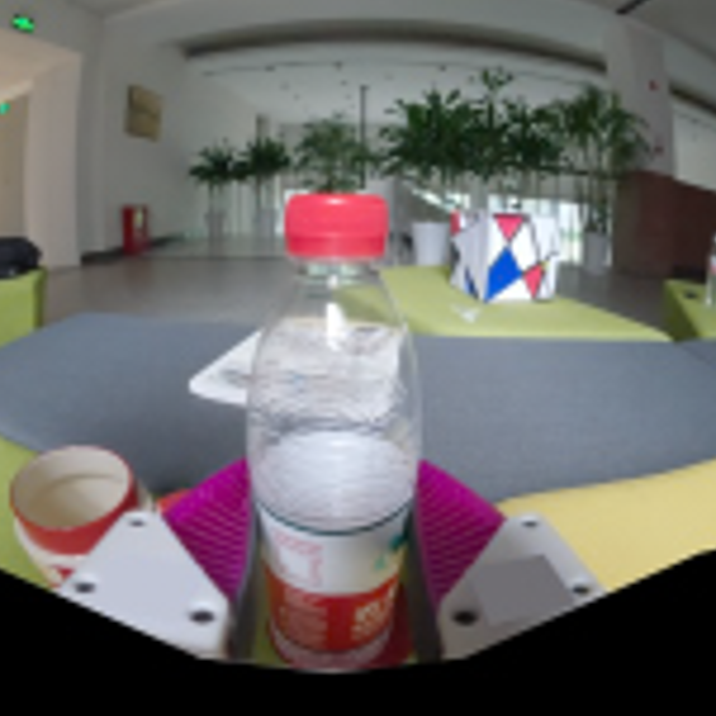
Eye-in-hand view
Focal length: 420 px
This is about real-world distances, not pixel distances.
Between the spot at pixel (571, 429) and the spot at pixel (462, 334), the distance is 35.5 centimetres.
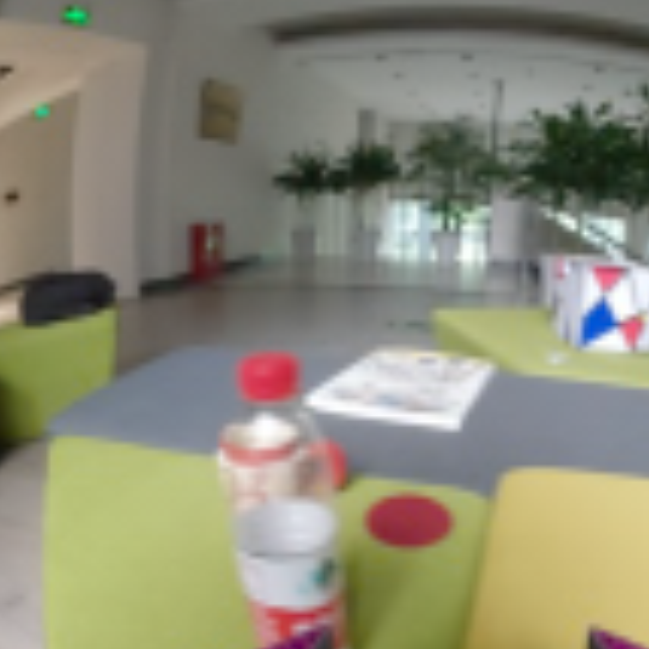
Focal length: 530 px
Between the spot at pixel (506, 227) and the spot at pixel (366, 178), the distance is 178.9 centimetres.
